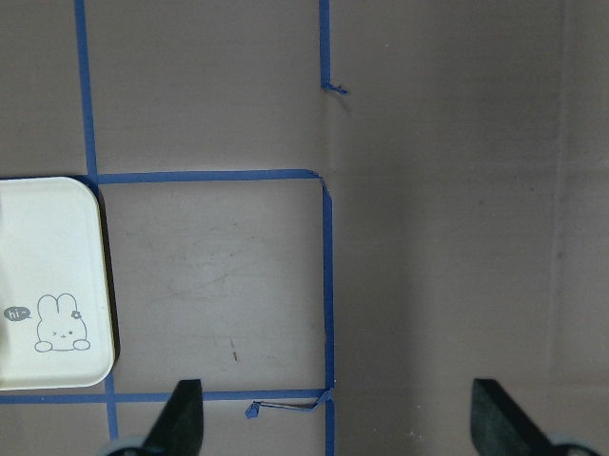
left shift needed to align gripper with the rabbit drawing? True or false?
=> True
